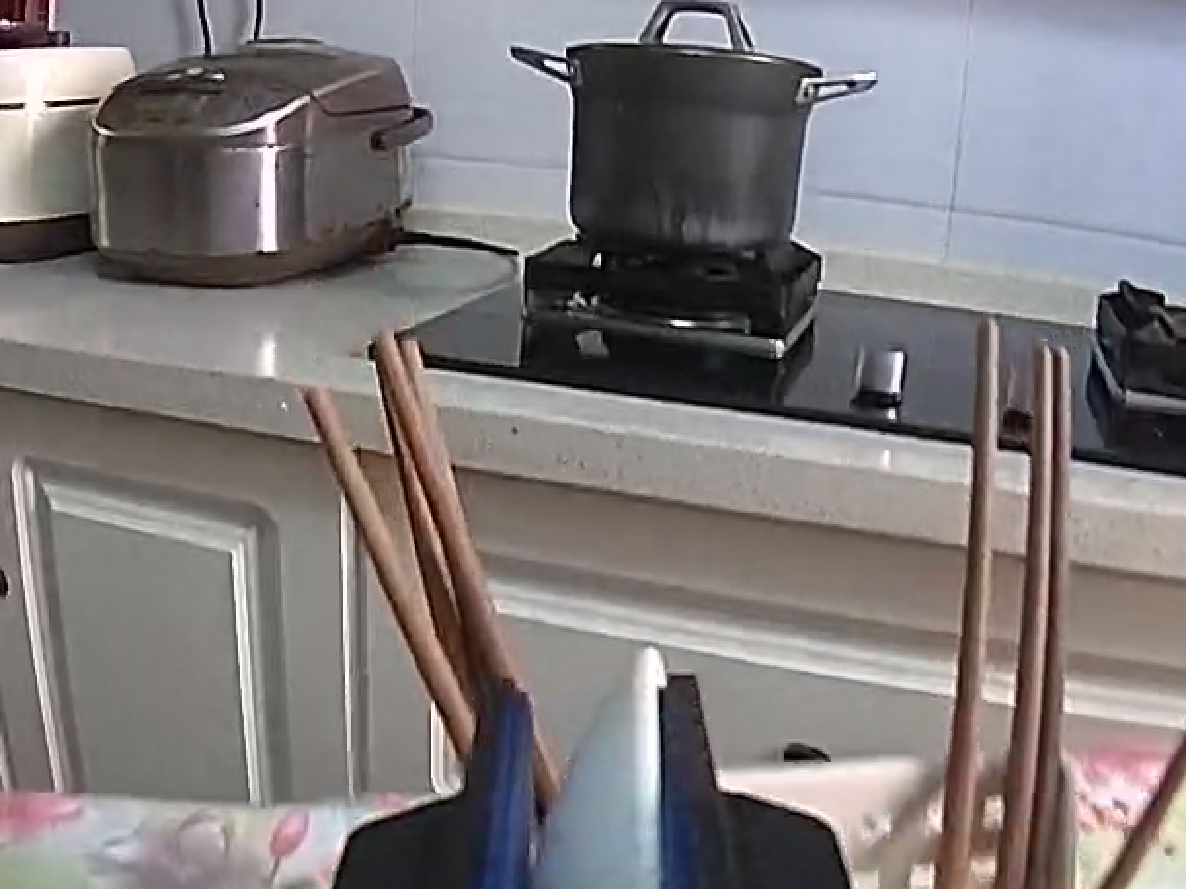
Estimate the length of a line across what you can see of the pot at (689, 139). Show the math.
True size ≈ 26.1 cm
Edge pixels: (570, 168), (875, 77)
Size in pixels = sqrt((875 - 570)^2 + (168 - 77)^2) = 318 px
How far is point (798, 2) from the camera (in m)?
1.178
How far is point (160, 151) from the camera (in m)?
1.005
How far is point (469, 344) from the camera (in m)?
0.874
